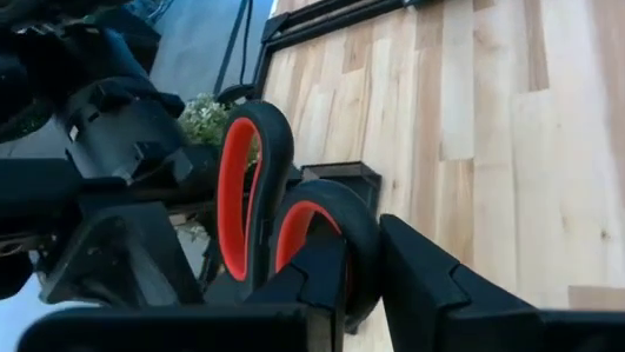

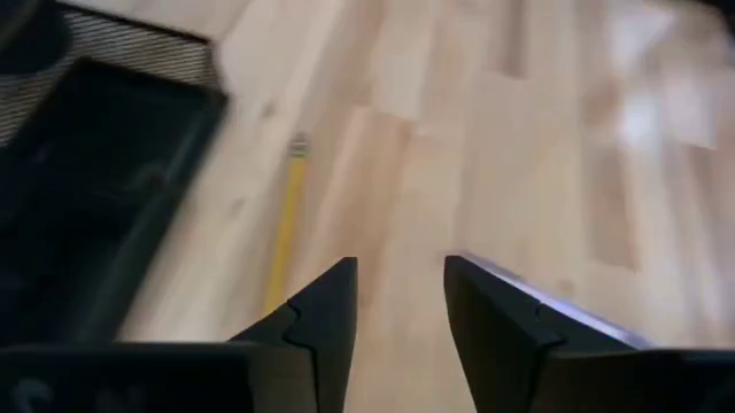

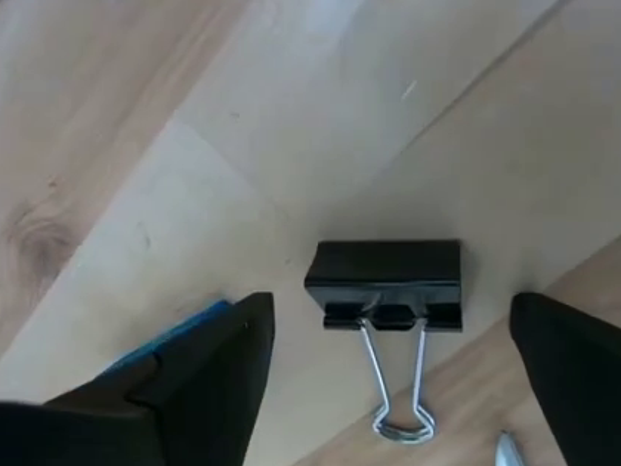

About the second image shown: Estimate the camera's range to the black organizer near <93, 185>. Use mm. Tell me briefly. Its depth is about 210 millimeters.
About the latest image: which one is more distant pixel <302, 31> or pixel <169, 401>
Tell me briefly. Farther: pixel <302, 31>
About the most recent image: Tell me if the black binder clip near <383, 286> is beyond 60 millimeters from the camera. Yes
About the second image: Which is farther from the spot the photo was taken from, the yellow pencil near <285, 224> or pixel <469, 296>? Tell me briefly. I'd go with the yellow pencil near <285, 224>.
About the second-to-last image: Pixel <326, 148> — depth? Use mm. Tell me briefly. Roughly 256 millimeters from the viewpoint.
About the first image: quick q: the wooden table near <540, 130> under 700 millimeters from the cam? Yes
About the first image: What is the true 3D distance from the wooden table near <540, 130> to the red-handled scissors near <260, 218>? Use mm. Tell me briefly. Just about 413 millimeters.
